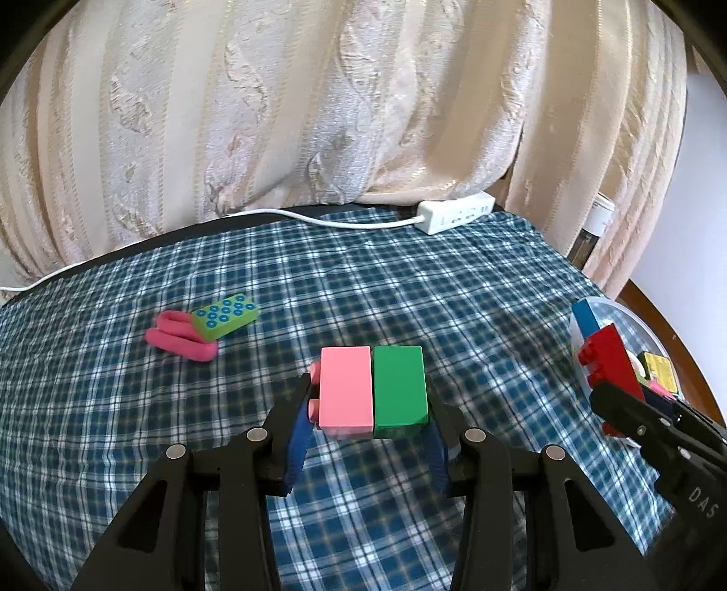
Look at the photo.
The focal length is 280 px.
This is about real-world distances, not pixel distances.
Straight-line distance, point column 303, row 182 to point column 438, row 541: 0.436 m.
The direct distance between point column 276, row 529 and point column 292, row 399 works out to 0.117 m.
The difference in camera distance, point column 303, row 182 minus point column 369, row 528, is 0.235 m.
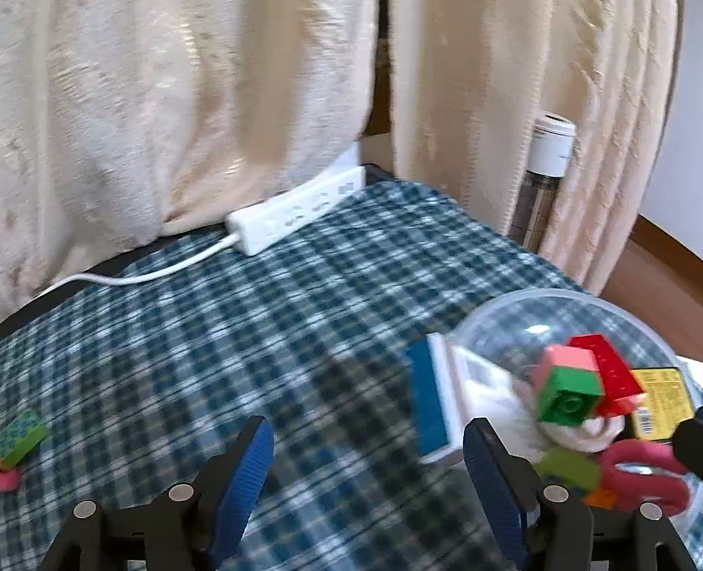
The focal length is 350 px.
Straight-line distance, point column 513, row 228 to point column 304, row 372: 0.551 m.
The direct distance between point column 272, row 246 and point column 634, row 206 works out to 1.363 m.
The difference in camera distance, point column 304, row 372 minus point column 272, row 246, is -0.131 m.
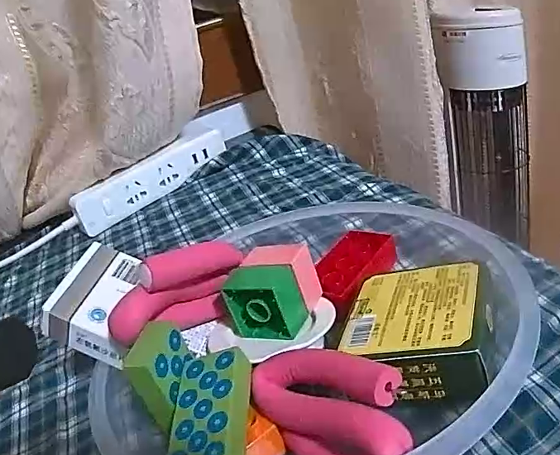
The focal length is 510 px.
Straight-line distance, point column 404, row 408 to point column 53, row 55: 0.552 m.
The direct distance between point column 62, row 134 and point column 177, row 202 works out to 0.201 m.
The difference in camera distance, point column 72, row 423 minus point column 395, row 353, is 0.069 m.
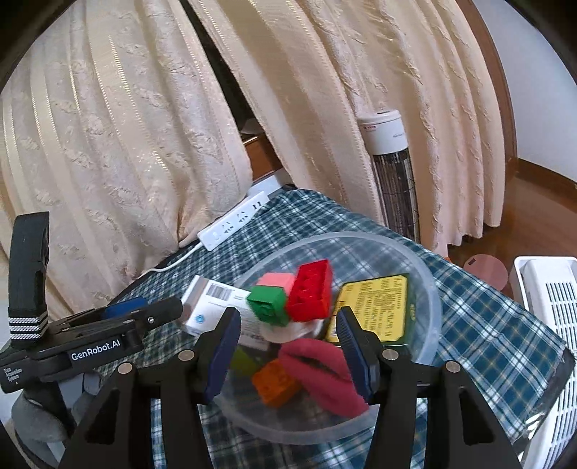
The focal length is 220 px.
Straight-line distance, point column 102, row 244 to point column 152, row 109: 0.392 m.
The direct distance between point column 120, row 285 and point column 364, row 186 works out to 0.754 m.
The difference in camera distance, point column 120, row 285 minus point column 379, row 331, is 0.402 m.
